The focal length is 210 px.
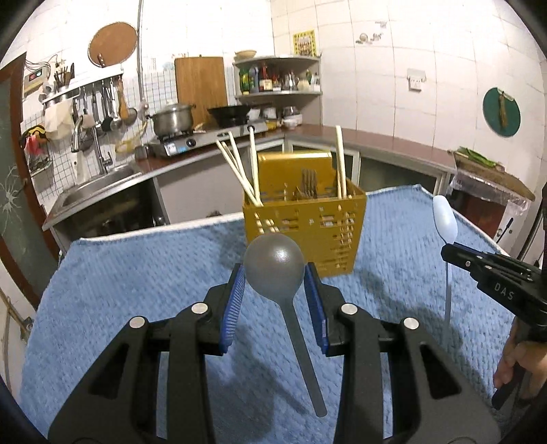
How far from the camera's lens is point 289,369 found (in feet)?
0.602

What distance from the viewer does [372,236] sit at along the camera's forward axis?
37.5cm

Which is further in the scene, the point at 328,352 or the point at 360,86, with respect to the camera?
the point at 360,86

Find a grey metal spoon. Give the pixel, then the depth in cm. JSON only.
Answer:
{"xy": [277, 263], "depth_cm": 11.2}

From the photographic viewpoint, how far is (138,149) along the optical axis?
3.714ft

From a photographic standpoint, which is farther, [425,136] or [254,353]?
[425,136]

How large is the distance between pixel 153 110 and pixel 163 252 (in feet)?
4.255

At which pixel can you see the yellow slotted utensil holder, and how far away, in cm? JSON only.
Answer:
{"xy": [307, 232], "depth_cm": 25.3}

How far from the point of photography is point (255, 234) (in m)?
0.246

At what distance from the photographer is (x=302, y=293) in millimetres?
276

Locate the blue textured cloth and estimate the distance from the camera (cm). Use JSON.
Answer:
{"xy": [136, 279], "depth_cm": 29.4}

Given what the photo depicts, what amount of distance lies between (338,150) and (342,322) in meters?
0.271

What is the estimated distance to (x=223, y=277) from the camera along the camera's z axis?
306mm

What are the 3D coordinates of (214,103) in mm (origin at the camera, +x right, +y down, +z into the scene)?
(-464, -906, 1462)

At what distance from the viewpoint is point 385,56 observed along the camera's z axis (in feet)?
3.454

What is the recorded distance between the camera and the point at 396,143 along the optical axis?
1.102 metres

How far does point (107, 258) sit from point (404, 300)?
543 mm

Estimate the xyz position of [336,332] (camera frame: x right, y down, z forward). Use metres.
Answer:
(0.023, 0.042, 0.067)

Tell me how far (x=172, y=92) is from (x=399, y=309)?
1.678 metres

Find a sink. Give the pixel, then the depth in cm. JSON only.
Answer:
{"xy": [99, 180], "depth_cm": 86.0}

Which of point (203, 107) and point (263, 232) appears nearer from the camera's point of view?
point (263, 232)
